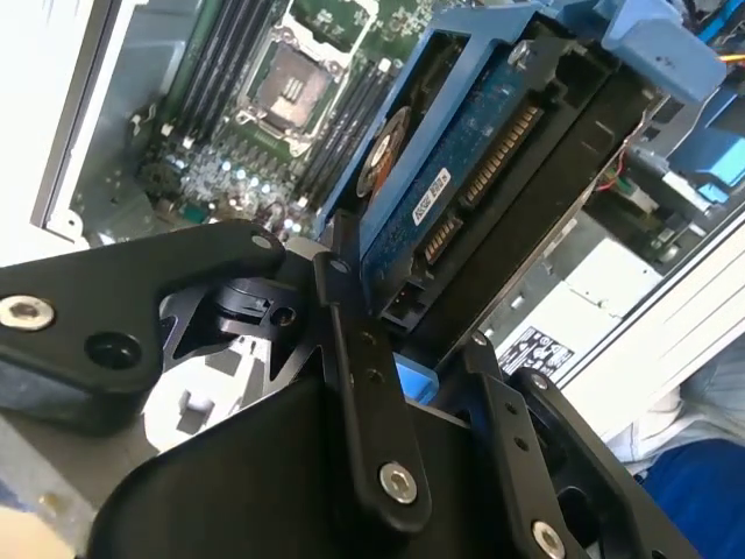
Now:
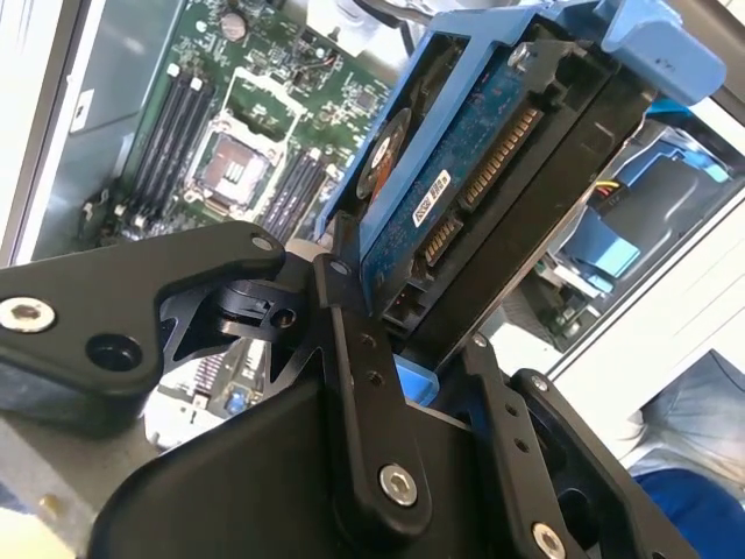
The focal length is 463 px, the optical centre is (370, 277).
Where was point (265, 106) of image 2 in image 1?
[332, 12]
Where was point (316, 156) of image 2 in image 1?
[385, 69]
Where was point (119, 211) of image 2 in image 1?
[166, 131]
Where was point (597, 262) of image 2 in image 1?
[712, 169]
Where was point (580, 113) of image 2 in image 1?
moved
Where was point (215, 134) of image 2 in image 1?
[275, 44]
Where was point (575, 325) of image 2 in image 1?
[673, 248]
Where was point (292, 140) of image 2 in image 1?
[358, 53]
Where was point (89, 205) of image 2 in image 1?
[136, 118]
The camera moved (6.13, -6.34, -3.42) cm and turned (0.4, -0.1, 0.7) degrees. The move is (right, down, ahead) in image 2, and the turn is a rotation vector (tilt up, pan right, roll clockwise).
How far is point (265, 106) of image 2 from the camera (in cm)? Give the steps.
In image 1: (332, 12)
Lens distortion: small
Without the rotation = (332, 12) rotated by (-0.4, 0.1, -0.7) degrees = (330, 17)
Parallax in y = 17 − 106 = -89 px
Pixels from centre = 17 − 277 = -260 px
Depth = (focal length × move down − pixels from centre × move ahead) / parallax = (463 × (-6.34) − (-260) × (-3.42)) / (-89) = (-2935.42 − 889.2) / (-89) = -3824.62 / (-89) = 43.0 cm
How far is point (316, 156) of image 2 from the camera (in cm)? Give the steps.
In image 1: (385, 69)
Lens distortion: small
Without the rotation = (385, 69) rotated by (-0.4, 0.1, -0.7) degrees = (383, 73)
Parallax in y = 73 − 156 = -83 px
Pixels from centre = 73 − 277 = -204 px
Depth = (focal length × move down − pixels from centre × move ahead) / parallax = (463 × (-6.34) − (-204) × (-3.42)) / (-83) = (-2935.42 − 697.68) / (-83) = -3633.1 / (-83) = 43.8 cm
